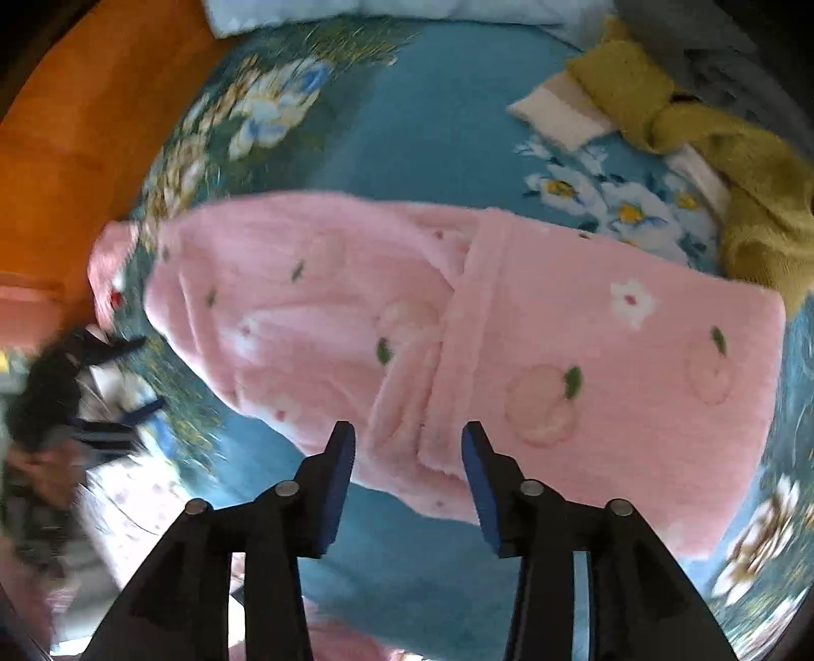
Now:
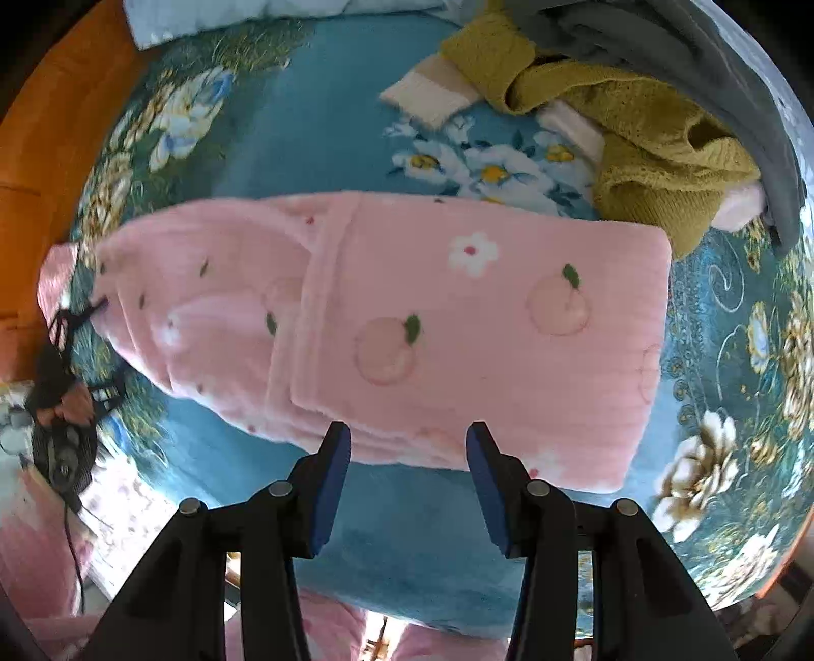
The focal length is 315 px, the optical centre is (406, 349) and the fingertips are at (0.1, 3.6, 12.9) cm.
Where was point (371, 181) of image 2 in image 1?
[503, 201]
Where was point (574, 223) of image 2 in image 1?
[716, 282]
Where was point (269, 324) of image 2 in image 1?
[380, 352]
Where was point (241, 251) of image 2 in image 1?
[349, 259]
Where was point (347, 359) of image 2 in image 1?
[499, 411]
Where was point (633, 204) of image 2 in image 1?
[753, 263]
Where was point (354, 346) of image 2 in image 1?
[507, 395]
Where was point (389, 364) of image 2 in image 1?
[545, 422]
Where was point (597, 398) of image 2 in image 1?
[720, 465]
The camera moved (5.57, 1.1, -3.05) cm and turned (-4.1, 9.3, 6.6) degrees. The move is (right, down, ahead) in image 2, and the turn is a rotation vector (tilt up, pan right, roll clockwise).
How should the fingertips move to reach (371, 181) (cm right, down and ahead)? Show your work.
Same point in image 1: (503, 201)
Lens distortion: too large to triangulate
Depth ≈ 24.3 cm
Right of the camera ≈ -3.1 cm
Down from the camera ≈ -14.5 cm
Offset = (right, down, depth) − fingertips = (-3.1, -14.5, 24.3) − (0.1, 3.6, 12.9) = (-3.2, -18.1, 11.4) cm
Between the fingers? no
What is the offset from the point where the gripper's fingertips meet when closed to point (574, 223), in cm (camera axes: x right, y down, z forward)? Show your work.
Same point in image 1: (716, 282)
Lens distortion: too large to triangulate
Depth ≈ 18.6 cm
Right of the camera ≈ 11.8 cm
Down from the camera ≈ -8.8 cm
Offset = (right, down, depth) − fingertips = (11.8, -8.8, 18.6) − (0.1, 3.6, 12.9) = (11.7, -12.4, 5.7) cm
Between the fingers? no
